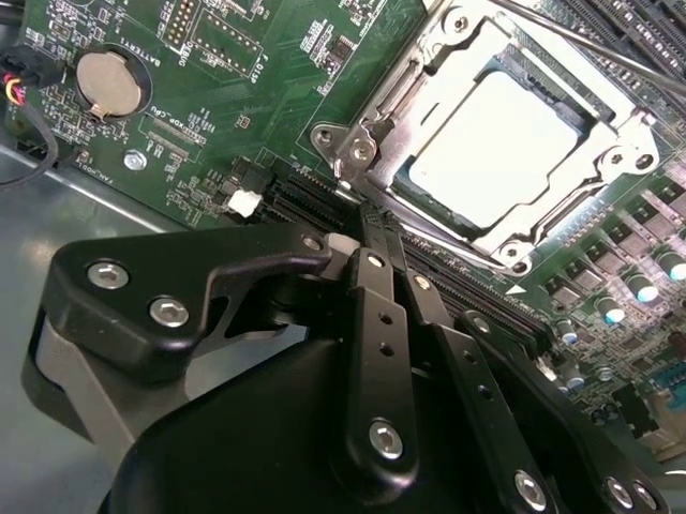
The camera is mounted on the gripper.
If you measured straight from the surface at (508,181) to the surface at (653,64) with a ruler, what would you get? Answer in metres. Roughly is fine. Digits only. 0.05
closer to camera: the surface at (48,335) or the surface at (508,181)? surface at (48,335)
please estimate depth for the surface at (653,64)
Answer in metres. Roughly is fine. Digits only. 0.13
